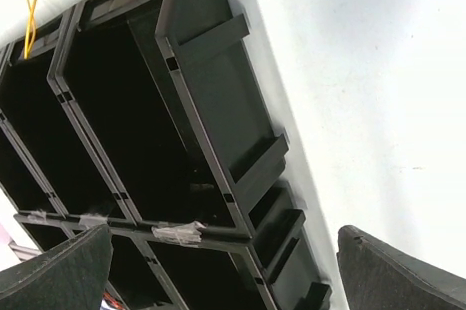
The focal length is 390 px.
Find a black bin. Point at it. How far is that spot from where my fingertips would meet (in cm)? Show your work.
Where the fingertips would meet: at (223, 228), depth ≈ 14.9 cm
Black bin: at (152, 73), depth ≈ 33.3 cm
Forward = object depth − fingertip depth = 33.3 − 14.9 = 18.4 cm
Right of the fingertips ≈ -6.2 cm
Down from the fingertips ≈ -11.1 cm
Distance = √(forward² + right² + down²) = √(18.4² + (-6.2)² + (-11.1)²) = 22.4 cm
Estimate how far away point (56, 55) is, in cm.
28.7
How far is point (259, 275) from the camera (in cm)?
27.4
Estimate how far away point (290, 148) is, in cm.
30.3
